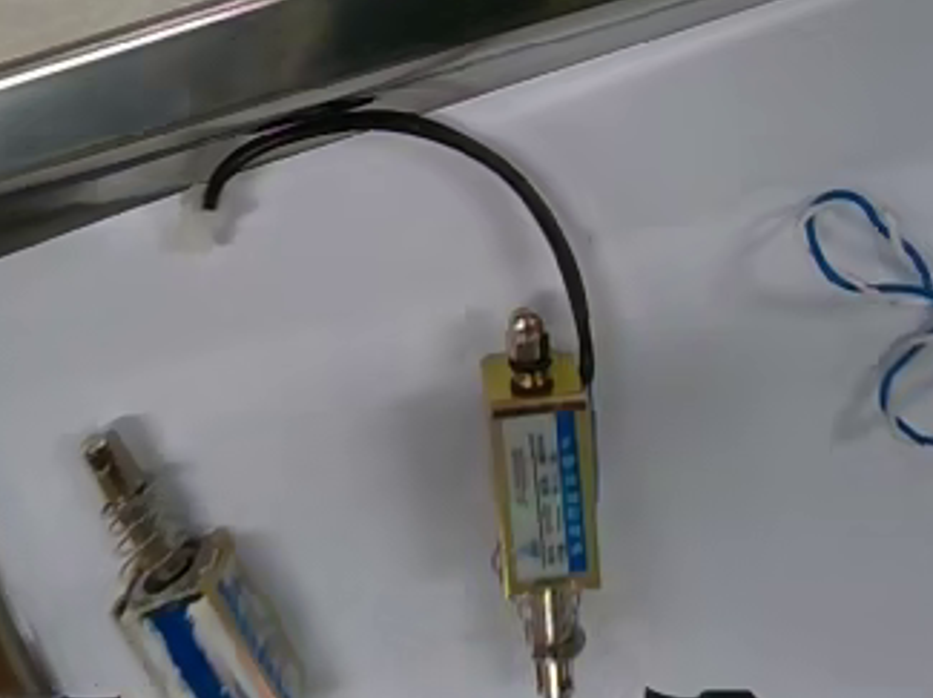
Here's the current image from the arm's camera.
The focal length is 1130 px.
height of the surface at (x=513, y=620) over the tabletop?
It's 0.000 meters up.
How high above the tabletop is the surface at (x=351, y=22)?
Its height is 0.029 meters.
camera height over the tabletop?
The camera is at 0.151 meters.
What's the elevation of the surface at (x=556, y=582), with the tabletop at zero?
Its height is 0.016 meters.
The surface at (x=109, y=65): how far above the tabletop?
Its height is 0.028 meters.
